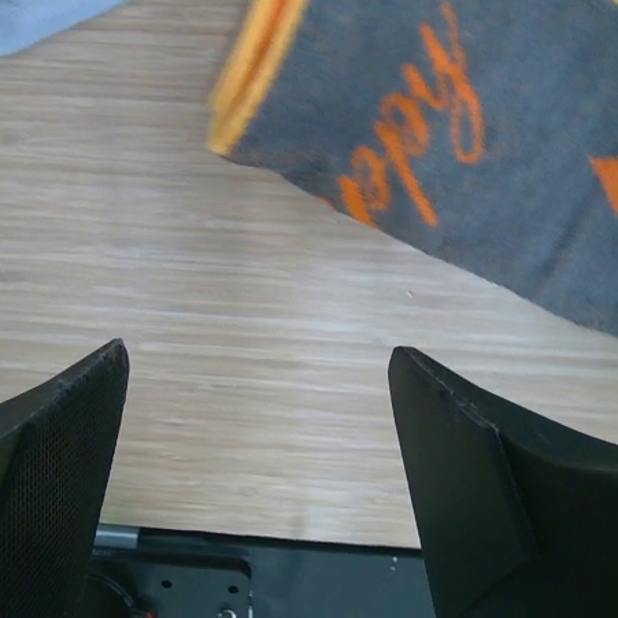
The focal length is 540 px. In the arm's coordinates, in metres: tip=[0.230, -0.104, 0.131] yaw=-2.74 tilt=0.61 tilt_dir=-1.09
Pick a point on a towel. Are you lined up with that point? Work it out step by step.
Towel: at (507, 114)
Going straight down, the gripper lands at: (278, 263)
Error right in the image ≈ 0.097 m
Error up in the image ≈ 0.070 m
Image right, in the arm's axes = (cos(yaw), sin(yaw)) = (cos(-2.74), sin(-2.74)) = (-0.920, -0.391)
Image up, in the arm's axes = (-sin(yaw), cos(yaw)) = (0.391, -0.920)
Move = error right × image right + error up × image up = 0.097 × (-0.920, -0.391) + 0.070 × (0.391, -0.920) = (-0.062, -0.102) m
Goal = tip + move = (0.230, -0.104) + (-0.062, -0.102) = (0.168, -0.206) m
Distance to move = √((-0.062)² + (-0.102)²) = 0.119 m
Lined up (within 0.02 m)? 0.119 ≥ 0.02, so no
